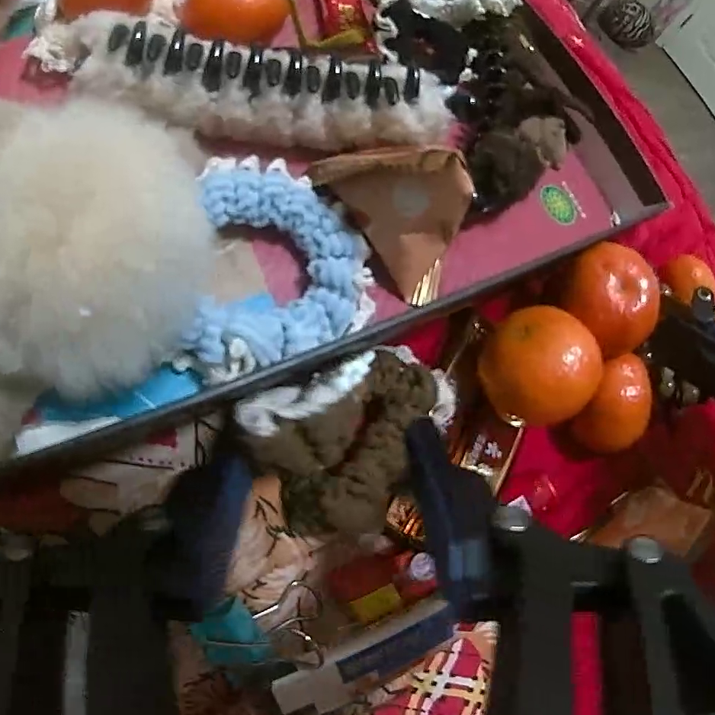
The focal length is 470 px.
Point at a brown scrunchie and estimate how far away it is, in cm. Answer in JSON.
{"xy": [339, 459], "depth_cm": 10.6}
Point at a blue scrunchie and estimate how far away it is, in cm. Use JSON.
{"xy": [229, 338], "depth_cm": 10.6}
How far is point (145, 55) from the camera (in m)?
0.113
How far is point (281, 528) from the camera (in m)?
0.120
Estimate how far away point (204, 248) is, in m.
0.090
